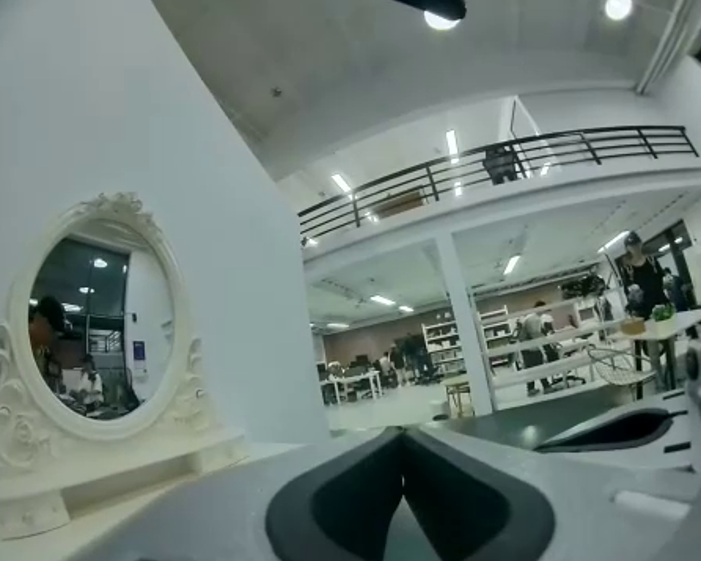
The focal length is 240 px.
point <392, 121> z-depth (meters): 3.98
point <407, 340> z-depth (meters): 5.85
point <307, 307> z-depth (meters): 1.49
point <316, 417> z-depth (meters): 1.19
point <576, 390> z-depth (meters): 2.21
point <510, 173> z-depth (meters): 2.86
